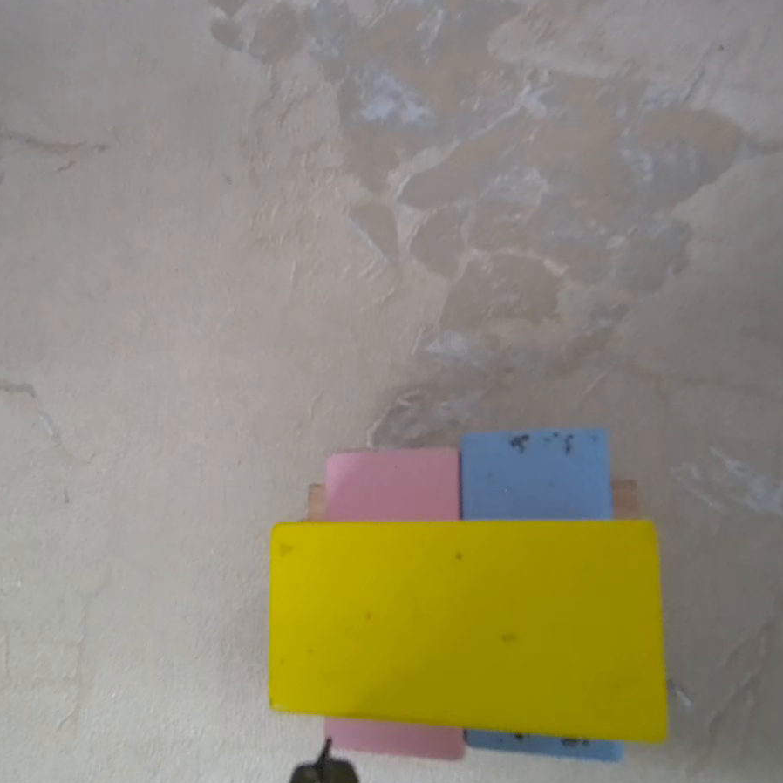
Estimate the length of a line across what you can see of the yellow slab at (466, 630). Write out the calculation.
Actual span ≈ 5.9 cm
Edges: (270, 630), (661, 630)
Span in pixels = 661 - 270 = 391 px
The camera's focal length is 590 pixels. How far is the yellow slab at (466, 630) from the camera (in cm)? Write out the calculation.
Depth = focal length · actual span / span in pixels = 590 · 5.9 / 391 = 8.9 cm
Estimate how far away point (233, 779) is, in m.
0.16
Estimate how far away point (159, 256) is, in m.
0.19
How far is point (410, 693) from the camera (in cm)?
9.3
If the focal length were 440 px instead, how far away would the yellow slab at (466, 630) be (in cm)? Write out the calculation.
Depth = focal length · actual span / span in pixels = 440 · 5.9 / 391 = 6.6 cm
